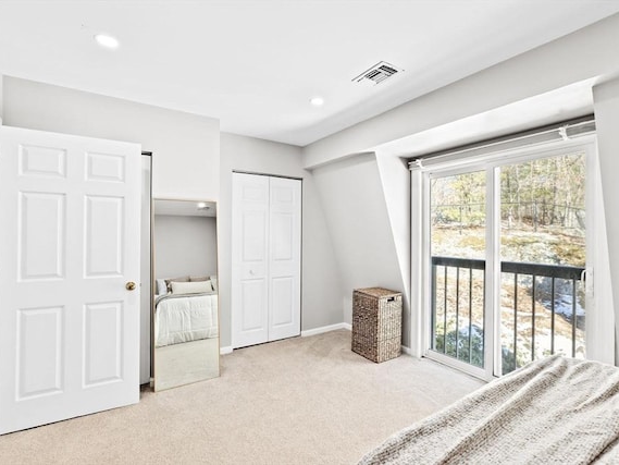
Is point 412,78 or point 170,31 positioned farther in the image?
point 412,78

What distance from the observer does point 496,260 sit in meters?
2.80

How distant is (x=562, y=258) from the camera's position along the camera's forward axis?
93.6 inches

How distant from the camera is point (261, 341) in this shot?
155 inches

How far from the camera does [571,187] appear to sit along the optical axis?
2.32 metres

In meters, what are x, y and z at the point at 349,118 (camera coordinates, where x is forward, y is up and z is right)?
(3.12, 1.09, 0.39)

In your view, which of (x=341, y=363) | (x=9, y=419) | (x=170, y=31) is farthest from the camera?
(x=341, y=363)

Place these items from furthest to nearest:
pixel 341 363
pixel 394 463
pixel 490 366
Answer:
1. pixel 341 363
2. pixel 490 366
3. pixel 394 463

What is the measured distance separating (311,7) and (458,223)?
2.34 meters

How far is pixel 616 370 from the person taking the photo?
1.49 meters

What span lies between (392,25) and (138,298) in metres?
2.60

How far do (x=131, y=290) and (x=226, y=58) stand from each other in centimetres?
187

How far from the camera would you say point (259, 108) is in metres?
2.97

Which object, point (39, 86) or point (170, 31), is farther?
point (39, 86)

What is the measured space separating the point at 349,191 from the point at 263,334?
6.53 feet

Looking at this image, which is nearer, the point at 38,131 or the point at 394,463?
the point at 394,463

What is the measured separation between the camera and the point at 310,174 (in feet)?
14.1

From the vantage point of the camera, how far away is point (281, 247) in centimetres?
410

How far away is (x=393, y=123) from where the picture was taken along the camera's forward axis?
2.81 m

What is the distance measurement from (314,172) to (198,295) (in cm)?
208

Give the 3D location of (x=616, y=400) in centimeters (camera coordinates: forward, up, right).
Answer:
(123, -65, 120)

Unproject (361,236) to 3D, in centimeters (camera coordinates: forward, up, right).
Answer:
(392, -5, 63)

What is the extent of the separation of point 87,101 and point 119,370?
2138 mm
